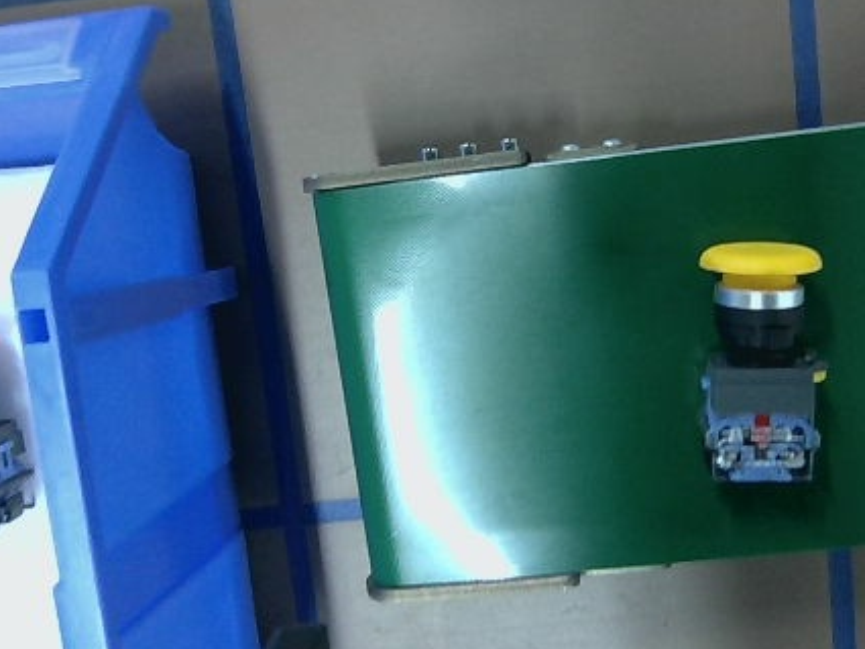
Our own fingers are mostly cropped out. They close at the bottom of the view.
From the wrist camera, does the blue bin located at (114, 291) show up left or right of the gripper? left
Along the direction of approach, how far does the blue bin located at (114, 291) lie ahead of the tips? 15.9 centimetres
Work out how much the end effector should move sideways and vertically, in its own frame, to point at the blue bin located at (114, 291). left 15.9 centimetres; up 4.4 centimetres
